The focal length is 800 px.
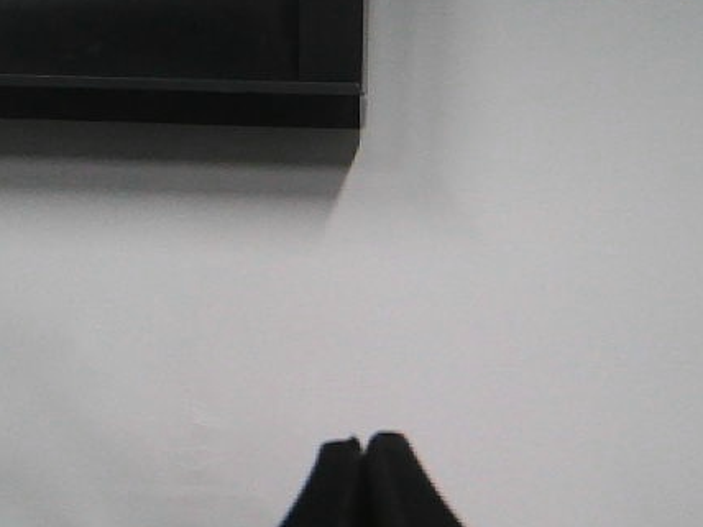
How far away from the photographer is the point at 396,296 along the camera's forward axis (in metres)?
0.54

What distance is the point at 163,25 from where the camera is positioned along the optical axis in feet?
1.59

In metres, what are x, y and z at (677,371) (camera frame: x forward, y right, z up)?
(0.544, 0.222, -0.074)

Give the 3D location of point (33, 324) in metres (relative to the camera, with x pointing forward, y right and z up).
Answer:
(0.559, -0.217, -0.042)

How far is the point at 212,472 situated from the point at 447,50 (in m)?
0.33

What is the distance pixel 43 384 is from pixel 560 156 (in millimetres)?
385

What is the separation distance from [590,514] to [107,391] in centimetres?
35.0

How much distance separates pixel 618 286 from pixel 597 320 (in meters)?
0.03

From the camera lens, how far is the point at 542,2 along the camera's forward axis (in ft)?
1.65

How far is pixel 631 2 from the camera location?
0.50 m

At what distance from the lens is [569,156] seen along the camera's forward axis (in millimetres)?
521

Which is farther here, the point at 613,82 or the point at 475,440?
the point at 475,440

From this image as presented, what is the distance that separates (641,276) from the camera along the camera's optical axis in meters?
0.53

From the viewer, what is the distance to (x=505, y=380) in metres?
0.55

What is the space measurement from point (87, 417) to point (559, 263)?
342 millimetres

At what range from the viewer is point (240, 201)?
536mm

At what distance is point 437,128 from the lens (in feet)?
1.71

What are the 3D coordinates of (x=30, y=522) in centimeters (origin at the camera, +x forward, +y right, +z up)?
(58.5, -23.0, -18.7)

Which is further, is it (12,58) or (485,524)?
(485,524)

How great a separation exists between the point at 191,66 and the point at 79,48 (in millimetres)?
68

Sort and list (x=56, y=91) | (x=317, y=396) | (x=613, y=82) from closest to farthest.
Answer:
(x=56, y=91)
(x=613, y=82)
(x=317, y=396)

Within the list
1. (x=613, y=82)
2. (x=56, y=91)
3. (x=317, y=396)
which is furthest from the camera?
(x=317, y=396)
